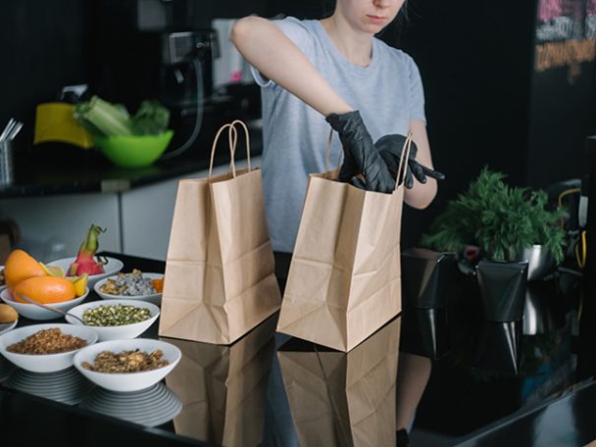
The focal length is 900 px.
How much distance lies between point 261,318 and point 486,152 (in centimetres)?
250

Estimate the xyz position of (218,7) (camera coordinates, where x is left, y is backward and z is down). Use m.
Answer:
(0.38, -4.28, -1.03)

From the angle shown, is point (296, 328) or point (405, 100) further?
point (405, 100)

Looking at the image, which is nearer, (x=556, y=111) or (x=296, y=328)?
(x=296, y=328)

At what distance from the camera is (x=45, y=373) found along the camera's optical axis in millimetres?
1432

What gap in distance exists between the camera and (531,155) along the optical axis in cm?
393

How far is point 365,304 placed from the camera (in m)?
1.56

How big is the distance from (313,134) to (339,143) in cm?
7

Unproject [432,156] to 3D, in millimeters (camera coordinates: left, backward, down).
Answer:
(-609, -4039, -303)

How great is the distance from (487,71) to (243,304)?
2578 mm

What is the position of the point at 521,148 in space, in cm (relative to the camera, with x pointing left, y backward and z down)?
(-98, -390, -33)

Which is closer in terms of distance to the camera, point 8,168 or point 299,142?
point 299,142

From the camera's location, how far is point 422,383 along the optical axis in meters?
1.44

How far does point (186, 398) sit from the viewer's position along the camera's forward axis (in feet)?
4.45

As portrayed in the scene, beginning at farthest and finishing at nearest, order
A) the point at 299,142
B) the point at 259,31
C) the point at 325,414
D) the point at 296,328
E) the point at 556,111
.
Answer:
the point at 556,111 → the point at 299,142 → the point at 259,31 → the point at 296,328 → the point at 325,414

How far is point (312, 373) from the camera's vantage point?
4.78ft

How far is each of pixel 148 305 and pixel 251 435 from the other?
45 centimetres

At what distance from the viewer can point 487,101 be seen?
3901 mm

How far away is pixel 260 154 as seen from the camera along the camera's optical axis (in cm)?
376

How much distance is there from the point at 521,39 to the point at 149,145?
1.63 m

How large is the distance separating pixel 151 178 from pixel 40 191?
1.32 feet

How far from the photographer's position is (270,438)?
1241 millimetres

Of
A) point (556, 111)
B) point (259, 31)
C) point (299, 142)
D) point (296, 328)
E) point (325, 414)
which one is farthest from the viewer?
point (556, 111)
